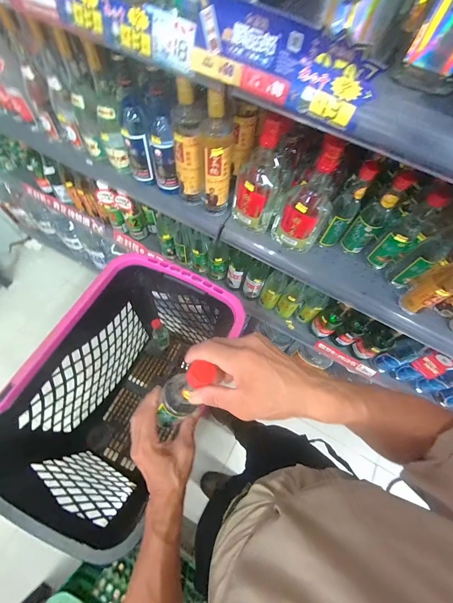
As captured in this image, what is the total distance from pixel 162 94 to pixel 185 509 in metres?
1.34

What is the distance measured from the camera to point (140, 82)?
50.8 centimetres

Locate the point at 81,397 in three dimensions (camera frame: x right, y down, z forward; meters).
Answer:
(-0.411, 0.272, 0.757)

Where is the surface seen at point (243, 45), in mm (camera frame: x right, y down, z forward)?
(22, -321, 335)

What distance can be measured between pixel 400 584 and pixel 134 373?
37.69 inches

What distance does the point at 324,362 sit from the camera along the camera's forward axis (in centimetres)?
94.2

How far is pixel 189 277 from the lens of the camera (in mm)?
686

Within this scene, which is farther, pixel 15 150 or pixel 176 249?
pixel 15 150

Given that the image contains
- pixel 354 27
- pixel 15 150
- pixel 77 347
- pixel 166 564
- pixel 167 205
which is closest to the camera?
pixel 354 27

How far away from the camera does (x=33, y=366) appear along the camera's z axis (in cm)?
55.9

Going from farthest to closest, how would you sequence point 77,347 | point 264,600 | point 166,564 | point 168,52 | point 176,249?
point 176,249
point 77,347
point 168,52
point 166,564
point 264,600

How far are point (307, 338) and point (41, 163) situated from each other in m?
1.09

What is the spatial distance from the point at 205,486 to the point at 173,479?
95.5 cm

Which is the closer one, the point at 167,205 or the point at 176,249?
the point at 167,205

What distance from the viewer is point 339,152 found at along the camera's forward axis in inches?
17.07

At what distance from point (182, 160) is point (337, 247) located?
403 mm

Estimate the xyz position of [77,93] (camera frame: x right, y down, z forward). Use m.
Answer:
(-0.323, -0.452, 0.581)

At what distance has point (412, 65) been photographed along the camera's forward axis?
1.100 ft

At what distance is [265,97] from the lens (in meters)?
0.36

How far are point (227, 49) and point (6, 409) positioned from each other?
0.72 meters

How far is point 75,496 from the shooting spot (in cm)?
57.2

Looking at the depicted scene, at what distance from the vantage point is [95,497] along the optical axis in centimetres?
60.5

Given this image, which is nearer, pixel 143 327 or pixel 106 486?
pixel 106 486
